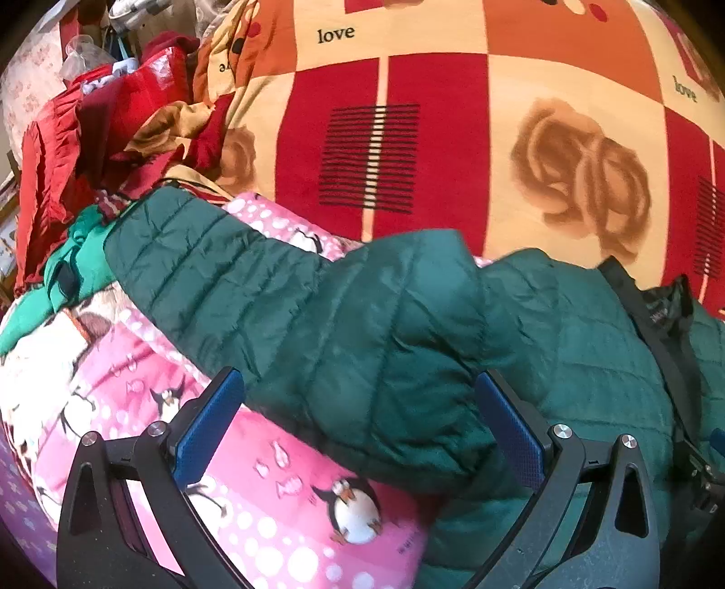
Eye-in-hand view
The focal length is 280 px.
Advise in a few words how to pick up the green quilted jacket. Pinch a fold and lift gently.
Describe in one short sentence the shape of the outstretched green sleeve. It is a long, puffy tube that narrows toward the cuff.
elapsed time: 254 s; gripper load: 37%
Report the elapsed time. 254 s
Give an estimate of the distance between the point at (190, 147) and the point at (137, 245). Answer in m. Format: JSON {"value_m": 0.222}
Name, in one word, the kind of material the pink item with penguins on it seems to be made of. Fabric
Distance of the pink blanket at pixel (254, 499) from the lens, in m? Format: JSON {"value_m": 0.145}
